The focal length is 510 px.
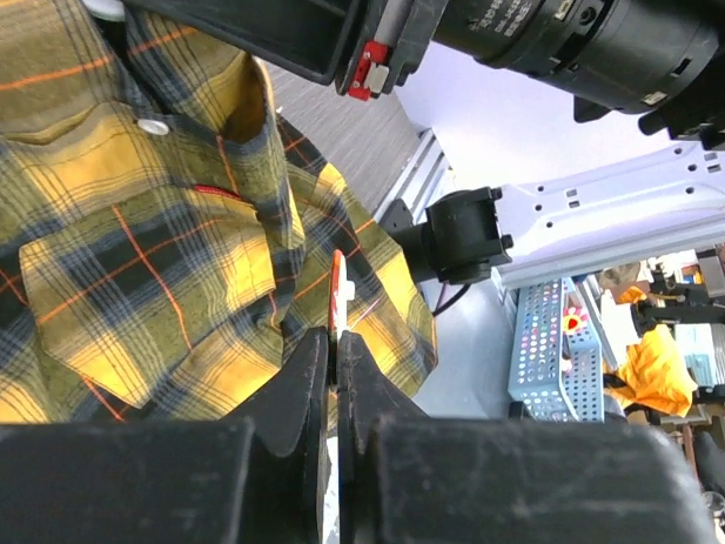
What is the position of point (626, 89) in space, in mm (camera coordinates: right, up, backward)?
(104, 72, -204)

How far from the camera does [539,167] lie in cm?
78.4

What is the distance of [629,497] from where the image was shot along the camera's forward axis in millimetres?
32

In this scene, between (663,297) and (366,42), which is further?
(663,297)

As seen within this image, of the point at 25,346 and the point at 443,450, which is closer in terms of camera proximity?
the point at 443,450

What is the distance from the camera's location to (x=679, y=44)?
7.49 inches

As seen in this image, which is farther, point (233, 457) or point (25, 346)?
point (25, 346)

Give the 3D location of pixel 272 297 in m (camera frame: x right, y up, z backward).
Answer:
(-0.069, -0.020, -0.382)

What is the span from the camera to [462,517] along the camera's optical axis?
31 mm

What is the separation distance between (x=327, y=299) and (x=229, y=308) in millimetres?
95

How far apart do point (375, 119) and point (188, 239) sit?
1.349 feet

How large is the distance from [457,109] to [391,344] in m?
0.462

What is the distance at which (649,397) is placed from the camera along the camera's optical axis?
5.842 ft

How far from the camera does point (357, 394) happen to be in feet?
0.302

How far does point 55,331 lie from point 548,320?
0.775 metres

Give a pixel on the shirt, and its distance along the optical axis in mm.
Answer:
(75, 228), 270 mm

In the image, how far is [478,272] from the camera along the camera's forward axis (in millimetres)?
501

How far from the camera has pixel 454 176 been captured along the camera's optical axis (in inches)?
33.11
